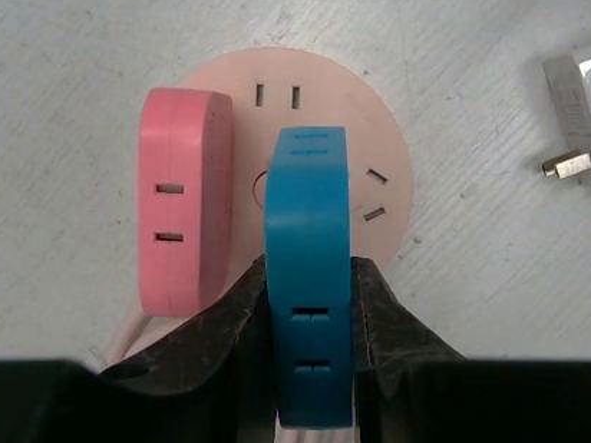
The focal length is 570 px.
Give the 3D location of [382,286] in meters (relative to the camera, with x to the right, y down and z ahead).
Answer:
(0.018, 0.014, 0.118)

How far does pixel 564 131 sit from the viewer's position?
221mm

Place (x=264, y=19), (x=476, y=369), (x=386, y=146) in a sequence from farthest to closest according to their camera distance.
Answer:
(x=264, y=19), (x=386, y=146), (x=476, y=369)

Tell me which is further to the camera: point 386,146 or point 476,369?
point 386,146

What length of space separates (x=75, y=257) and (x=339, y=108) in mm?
127

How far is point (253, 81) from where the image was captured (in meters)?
0.197

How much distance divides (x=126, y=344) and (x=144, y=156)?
118 millimetres

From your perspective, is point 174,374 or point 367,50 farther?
point 367,50

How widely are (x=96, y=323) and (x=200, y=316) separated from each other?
0.532 feet

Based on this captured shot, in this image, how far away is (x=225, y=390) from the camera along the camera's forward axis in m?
0.063

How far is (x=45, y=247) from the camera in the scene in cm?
24.1

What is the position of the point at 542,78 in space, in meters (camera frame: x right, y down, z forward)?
(0.101, -0.058, 0.220)

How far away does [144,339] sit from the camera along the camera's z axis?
0.237 metres

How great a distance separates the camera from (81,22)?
0.225 m

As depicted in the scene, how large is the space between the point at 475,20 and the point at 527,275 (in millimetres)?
108

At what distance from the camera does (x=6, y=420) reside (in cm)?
3.3

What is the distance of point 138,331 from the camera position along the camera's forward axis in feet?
0.780

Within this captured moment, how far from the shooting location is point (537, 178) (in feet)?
0.744

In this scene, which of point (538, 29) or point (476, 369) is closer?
point (476, 369)

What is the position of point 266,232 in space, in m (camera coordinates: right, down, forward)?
(-0.005, 0.002, 0.107)

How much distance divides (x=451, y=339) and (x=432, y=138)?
0.285ft

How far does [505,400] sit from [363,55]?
20.5cm

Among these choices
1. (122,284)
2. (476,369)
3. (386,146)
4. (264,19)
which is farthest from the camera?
(122,284)
